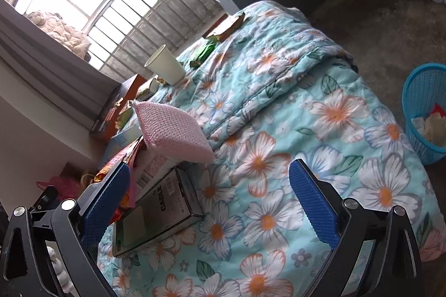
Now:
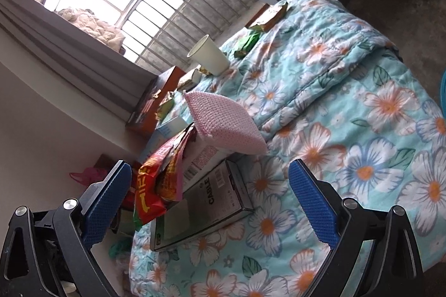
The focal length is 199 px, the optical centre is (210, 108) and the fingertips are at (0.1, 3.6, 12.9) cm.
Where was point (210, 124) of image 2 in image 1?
[154, 133]
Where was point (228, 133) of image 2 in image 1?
[173, 142]
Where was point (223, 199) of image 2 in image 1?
[174, 206]
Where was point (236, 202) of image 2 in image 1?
[185, 209]
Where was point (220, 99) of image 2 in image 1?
[168, 109]
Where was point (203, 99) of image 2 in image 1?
[151, 110]
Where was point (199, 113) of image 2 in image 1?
[146, 123]
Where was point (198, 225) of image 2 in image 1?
[152, 232]
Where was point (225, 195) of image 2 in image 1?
[175, 202]
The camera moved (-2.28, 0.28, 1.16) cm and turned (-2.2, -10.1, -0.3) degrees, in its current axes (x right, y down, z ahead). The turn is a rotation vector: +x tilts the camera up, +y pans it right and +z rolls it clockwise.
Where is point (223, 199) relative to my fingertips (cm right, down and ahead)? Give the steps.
Match in image 1: (174, 206)
Lens distortion: too large to triangulate
Estimated depth ≈ 23.0 cm
Right of the camera ≈ 1.6 cm
Down from the camera ≈ 11.5 cm
From the fingertips = (right, down, depth) - fingertips = (1.6, 11.5, 23.0) - (0.1, 3.6, 12.9) = (1.5, 7.9, 10.1) cm
Between the fingers? no
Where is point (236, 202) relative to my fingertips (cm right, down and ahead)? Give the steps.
Match in image 1: (185, 209)
Lens distortion: too large to triangulate
Estimated depth ≈ 21.5 cm
Right of the camera ≈ 3.0 cm
Down from the camera ≈ 11.2 cm
From the fingertips = (right, down, depth) - fingertips = (3.0, 11.2, 21.5) - (0.1, 3.6, 12.9) = (2.9, 7.6, 8.6) cm
Between the fingers? no
